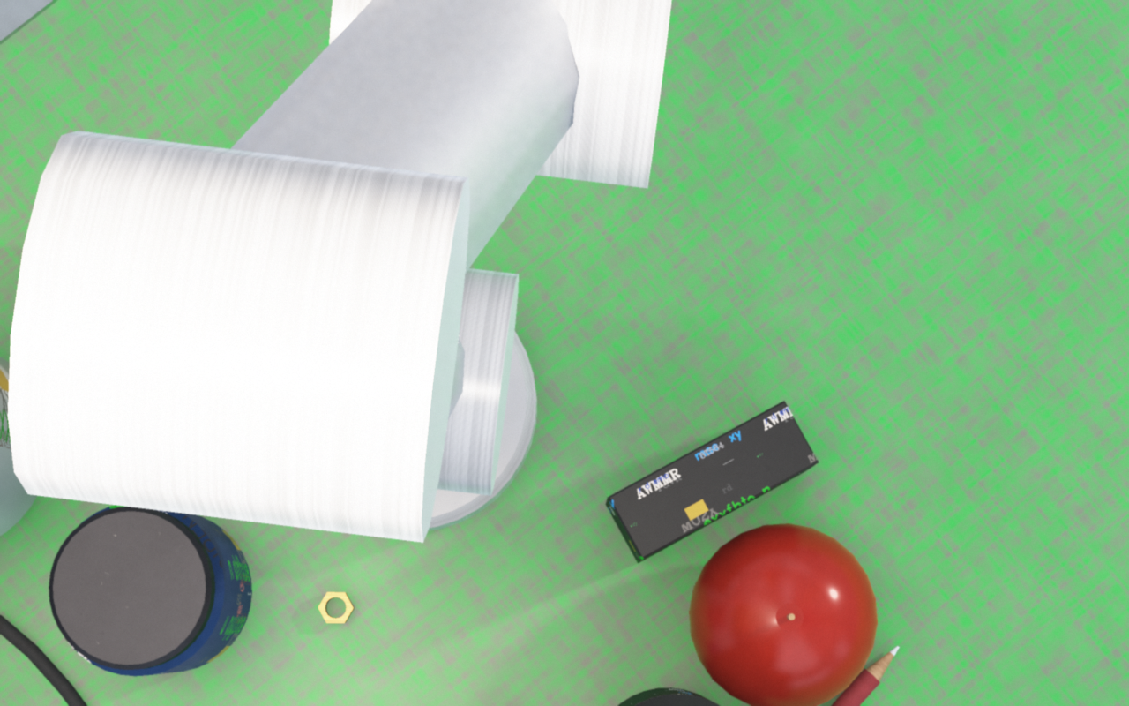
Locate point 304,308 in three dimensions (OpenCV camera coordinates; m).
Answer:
(-0.053, -0.009, 0.566)

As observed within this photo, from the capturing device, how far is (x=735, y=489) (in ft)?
3.598

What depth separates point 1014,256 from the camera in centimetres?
117.4

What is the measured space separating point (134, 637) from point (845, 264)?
0.344 m

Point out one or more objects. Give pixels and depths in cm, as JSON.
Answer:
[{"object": "box", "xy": [711, 482], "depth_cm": 109.7}, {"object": "jar", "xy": [149, 590], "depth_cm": 104.3}]

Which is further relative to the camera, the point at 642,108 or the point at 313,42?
the point at 313,42

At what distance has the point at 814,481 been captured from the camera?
3.820ft

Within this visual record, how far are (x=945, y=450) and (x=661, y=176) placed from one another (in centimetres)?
16.8

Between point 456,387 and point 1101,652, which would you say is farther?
point 1101,652

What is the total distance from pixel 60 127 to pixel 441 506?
23.6 cm

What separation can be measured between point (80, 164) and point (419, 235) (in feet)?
0.244

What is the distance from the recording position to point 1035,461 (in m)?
1.165

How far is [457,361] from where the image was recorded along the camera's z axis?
2.982 feet

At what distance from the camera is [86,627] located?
1041 millimetres

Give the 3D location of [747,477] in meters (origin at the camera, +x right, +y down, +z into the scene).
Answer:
(0.073, 0.050, 1.097)

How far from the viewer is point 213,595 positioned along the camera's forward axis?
105.3 centimetres

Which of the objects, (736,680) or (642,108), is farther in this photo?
(736,680)

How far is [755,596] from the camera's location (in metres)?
1.091
